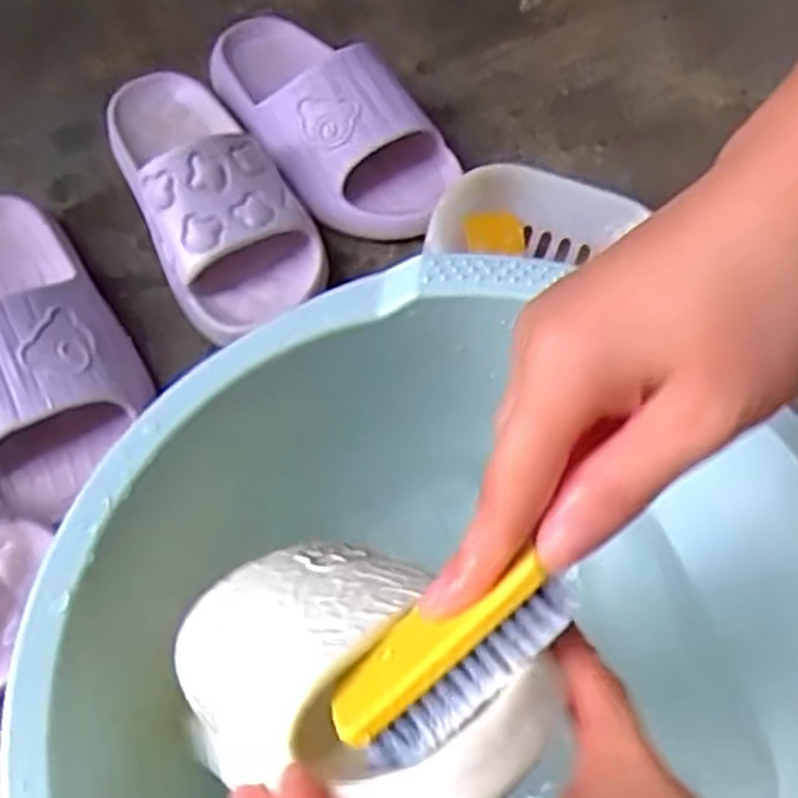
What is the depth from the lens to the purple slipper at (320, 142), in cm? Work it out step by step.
Edges: (252, 17), (423, 234)
True size parallel to the image plane ≈ 20.6 cm
Size in pixels = √((423 − 252)² + (234 − 17)²) = 276 px
Focal length ≈ 850 px
Depth = focal length × true size ÷ size in pixels = 850 × 20.6 ÷ 276 = 63.4 cm
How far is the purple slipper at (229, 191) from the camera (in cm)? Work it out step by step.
Edges: (142, 75), (277, 315)
True size parallel to the image plane ≈ 19.2 cm
Size in pixels = √((277 − 142)² + (315 − 75)²) = 275 px
Depth = focal length × true size ÷ size in pixels = 850 × 19.2 ÷ 275 = 59.3 cm
